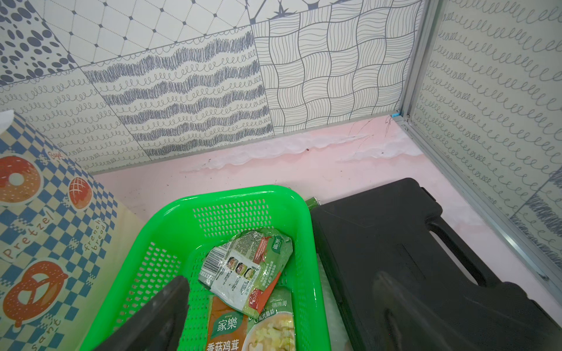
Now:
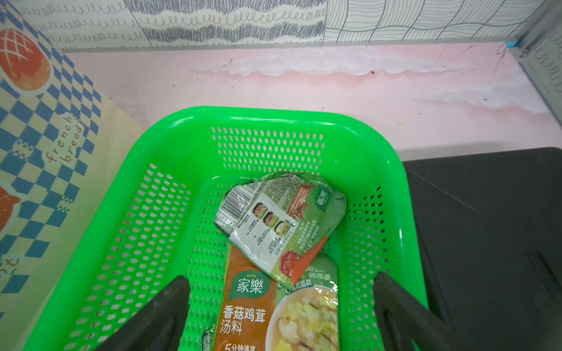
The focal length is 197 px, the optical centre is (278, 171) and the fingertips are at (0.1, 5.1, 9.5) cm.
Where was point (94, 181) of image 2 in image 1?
[109, 262]
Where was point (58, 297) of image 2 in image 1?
[86, 344]
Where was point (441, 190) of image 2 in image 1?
[342, 218]
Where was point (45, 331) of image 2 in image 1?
out of view
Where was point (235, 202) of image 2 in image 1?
[213, 260]
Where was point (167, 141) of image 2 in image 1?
[162, 225]
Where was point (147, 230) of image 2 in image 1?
[147, 292]
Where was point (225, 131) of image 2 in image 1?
[202, 210]
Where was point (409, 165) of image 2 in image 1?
[322, 207]
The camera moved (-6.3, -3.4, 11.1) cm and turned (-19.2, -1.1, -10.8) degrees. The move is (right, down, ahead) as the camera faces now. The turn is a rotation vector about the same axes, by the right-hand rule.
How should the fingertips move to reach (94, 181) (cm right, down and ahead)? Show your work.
Same point in image 1: (109, 262)
Lens distortion: small
Corrected for the turn = (109, 262) rotated by (19.2, 1.1, 10.8) degrees = (119, 161)
Parallax in x = 119 - 94 = 25 px
Pixels from centre = 119 - 278 = -159 px
Depth = (focal length · move right - pixels from centre · move ahead) / parallax = (197 · (-6.3) - (-159) · 11.1) / 25 = (-1241.1 - (-1764.9)) / 25 = 523.8 / 25 = 21.0 cm
Right of the camera = (x - centre x) · depth / focal length = (94 - 278) · 21.0 / 197 = -19.6 cm
Down from the camera = (y - centre y) · depth / focal length = (181 - 171) · 21.0 / 197 = 1.1 cm
From the fingertips = (right, down, depth) - fingertips = (-19.6, 1.1, 21.0) - (0.1, 5.1, 9.5) = (-19.7, -4.0, 11.5) cm
Would the fingertips close on that exact spot? no
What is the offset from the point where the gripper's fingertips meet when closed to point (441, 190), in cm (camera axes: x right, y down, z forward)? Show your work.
Same point in image 1: (342, 218)
Lens distortion: small
Corrected for the turn = (342, 218) rotated by (19.2, 1.1, 10.8) degrees = (341, 163)
Parallax in x = 341 - 441 = -100 px
Pixels from centre = 341 - 278 = 63 px
Depth = (focal length · move right - pixels from centre · move ahead) / parallax = (197 · (-6.3) - 63 · 11.1) / (-100) = (-1241.1 - 699.3) / (-100) = -1940.4 / (-100) = 19.4 cm
Right of the camera ≈ 16.1 cm
Down from the camera ≈ 1.7 cm
From the fingertips = (right, down, depth) - fingertips = (16.1, 1.7, 19.4) - (0.1, 5.1, 9.5) = (16.0, -3.4, 9.9) cm
Would the fingertips close on that exact spot? no
